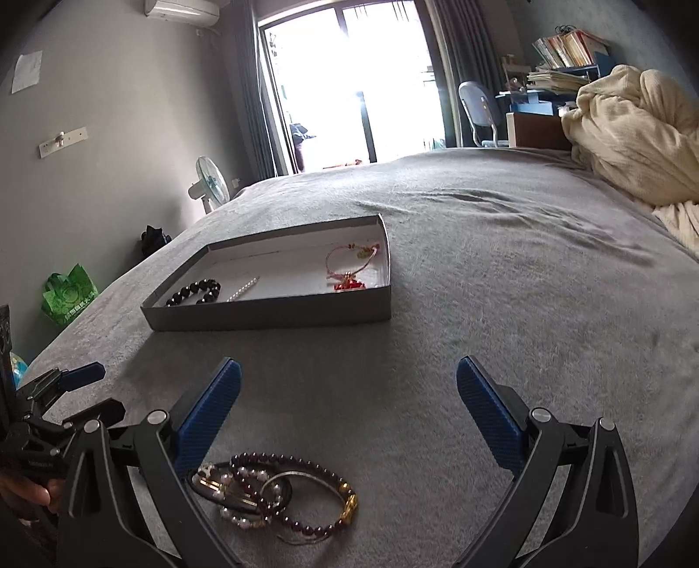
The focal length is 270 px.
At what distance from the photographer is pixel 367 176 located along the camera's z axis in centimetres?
81.8

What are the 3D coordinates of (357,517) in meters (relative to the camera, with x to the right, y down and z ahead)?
(0.005, 0.116, 0.098)

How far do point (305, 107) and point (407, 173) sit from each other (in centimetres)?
253.6

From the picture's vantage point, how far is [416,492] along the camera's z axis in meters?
0.105

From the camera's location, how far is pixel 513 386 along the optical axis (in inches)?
5.68

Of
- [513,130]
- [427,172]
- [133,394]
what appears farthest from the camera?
[513,130]

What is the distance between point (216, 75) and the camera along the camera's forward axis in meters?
1.773

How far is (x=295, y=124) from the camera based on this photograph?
8.815 ft

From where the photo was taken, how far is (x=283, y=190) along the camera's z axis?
2.843 ft

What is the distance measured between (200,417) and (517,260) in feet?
1.063

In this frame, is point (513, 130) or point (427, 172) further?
point (513, 130)

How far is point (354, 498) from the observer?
108 millimetres

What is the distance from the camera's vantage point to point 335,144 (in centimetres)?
272.1

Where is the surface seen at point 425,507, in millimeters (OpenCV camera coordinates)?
(39, 110, 96)

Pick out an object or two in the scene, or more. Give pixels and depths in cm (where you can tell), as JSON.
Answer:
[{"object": "shallow grey box", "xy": [270, 313], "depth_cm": 23.5}, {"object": "black bead bracelet", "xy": [192, 293]}, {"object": "cream blanket", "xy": [634, 127]}, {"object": "fan", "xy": [209, 181], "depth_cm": 162.0}, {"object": "small pearl strand", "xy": [242, 289]}, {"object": "green bag", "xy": [69, 297]}]

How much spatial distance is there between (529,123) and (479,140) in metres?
0.577

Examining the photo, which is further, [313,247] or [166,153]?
[166,153]

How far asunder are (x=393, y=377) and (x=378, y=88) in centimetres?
285.5
